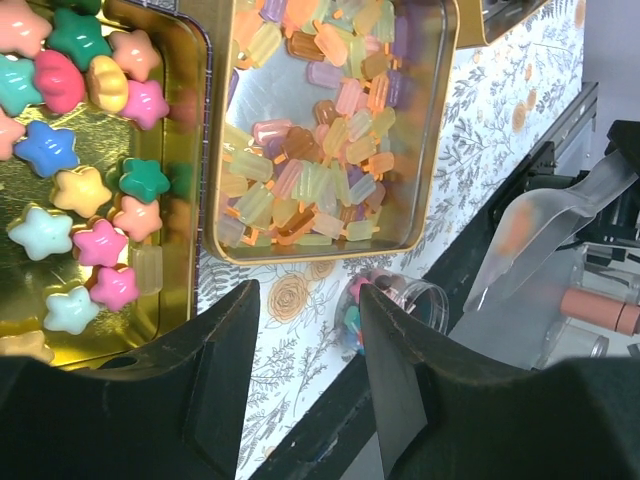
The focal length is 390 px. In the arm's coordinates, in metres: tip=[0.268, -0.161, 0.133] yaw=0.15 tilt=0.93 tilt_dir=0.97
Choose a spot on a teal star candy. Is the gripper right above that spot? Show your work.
Teal star candy: pixel (18, 94)
Spot straight below the gripper: (225, 256)
Error right in the picture ≈ -0.070 m
Error up in the picture ≈ 0.074 m
Picture right, in the arm's axes = (cos(yaw), sin(yaw)) = (cos(0.15), sin(0.15)) = (0.989, 0.149)
Picture up, in the arm's axes = (-sin(yaw), cos(yaw)) = (-0.149, 0.989)
Move = error right × picture right + error up × picture up = -0.070 × (0.989, 0.149) + 0.074 × (-0.149, 0.989) = (-0.080, 0.063) m
Target = tip + move = (0.268, -0.161) + (-0.080, 0.063) = (0.188, -0.098) m
Distance to move = √((-0.080)² + 0.063²) = 0.102 m
Lined up (within 0.02 m)? 0.102 ≥ 0.02, so no
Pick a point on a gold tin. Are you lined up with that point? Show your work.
Gold tin: pixel (265, 92)
Spot straight below the gripper: (225, 256)
Error right in the picture ≈ 0.060 m
Error up in the picture ≈ 0.085 m
Picture right, in the arm's axes = (cos(yaw), sin(yaw)) = (cos(0.15), sin(0.15)) = (0.989, 0.149)
Picture up, in the arm's axes = (-sin(yaw), cos(yaw)) = (-0.149, 0.989)
Move = error right × picture right + error up × picture up = 0.060 × (0.989, 0.149) + 0.085 × (-0.149, 0.989) = (0.047, 0.093) m
Target = tip + move = (0.268, -0.161) + (0.047, 0.093) = (0.315, -0.068) m
Distance to move = √(0.047² + 0.093²) = 0.104 m
Lined up (within 0.02 m)? 0.104 ≥ 0.02, so no
